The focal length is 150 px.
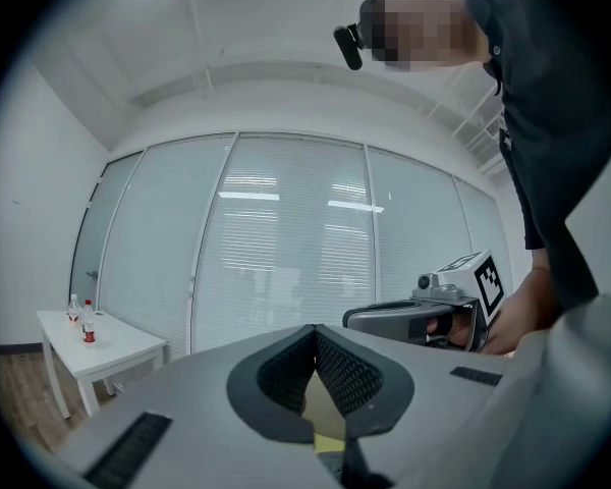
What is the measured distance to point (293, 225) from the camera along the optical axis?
0.937 metres

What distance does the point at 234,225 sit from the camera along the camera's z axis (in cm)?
91.7

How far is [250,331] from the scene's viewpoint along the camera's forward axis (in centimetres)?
76.2

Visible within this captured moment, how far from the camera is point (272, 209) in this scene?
3.146ft

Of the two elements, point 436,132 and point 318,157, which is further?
point 436,132

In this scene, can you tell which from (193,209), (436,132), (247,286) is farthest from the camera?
(436,132)

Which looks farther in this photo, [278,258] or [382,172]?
[382,172]

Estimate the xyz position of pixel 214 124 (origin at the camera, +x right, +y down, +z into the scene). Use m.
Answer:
(-0.878, -1.144, 1.151)

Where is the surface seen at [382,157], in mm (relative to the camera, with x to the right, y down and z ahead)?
(666, -775, 1164)

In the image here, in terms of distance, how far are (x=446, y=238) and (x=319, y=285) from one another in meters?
1.141

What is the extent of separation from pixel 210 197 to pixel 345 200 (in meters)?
0.921

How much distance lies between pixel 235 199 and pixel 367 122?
4.863 feet

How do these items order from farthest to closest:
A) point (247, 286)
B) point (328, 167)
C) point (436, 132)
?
point (436, 132) → point (328, 167) → point (247, 286)

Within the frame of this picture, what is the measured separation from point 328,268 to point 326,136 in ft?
3.624

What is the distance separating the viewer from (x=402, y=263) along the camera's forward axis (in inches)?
35.86

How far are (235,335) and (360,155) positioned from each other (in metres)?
1.575

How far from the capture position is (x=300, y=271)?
2.840 feet

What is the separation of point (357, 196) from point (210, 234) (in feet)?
3.327

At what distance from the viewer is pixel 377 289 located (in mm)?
850

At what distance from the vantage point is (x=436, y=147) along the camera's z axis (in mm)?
1324

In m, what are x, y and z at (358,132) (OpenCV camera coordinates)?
(0.486, -1.051, 1.217)

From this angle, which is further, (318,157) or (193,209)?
(318,157)

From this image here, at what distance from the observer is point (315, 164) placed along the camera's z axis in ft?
3.545
